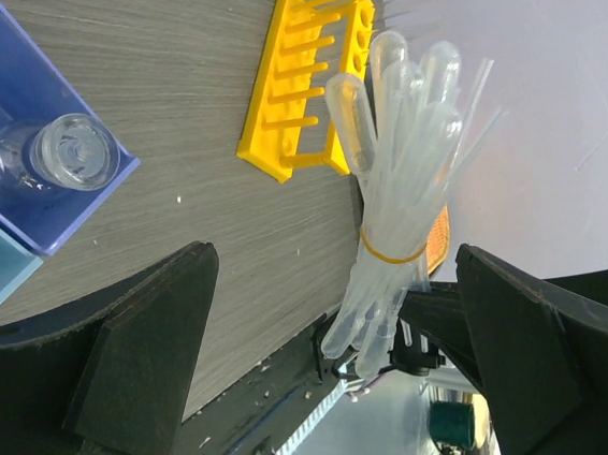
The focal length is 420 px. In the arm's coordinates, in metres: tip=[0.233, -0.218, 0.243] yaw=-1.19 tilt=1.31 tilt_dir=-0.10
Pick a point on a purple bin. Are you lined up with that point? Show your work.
Purple bin: at (34, 90)
Going straight down, the gripper lands at: (17, 255)
Gap right in the image ≈ -0.021 m (measured parallel to the ground, though from here the point appears right of the landing spot)
Gap up in the image ≈ 0.090 m
Image right, in the arm's axes = (cos(yaw), sin(yaw)) = (cos(-1.19), sin(-1.19)) = (0.372, -0.928)
Image up, in the arm's axes = (-sin(yaw), cos(yaw)) = (0.928, 0.372)
Move = gap right * image right + gap up * image up = -0.021 * (0.372, -0.928) + 0.090 * (0.928, 0.372) = (0.076, 0.053) m
New position = tip + move = (0.233, -0.218) + (0.076, 0.053) = (0.309, -0.165) m
Distance to move = sqrt(0.076^2 + 0.053^2) = 0.093 m
Lined up (within 0.02 m)? 0.093 >= 0.02, so no
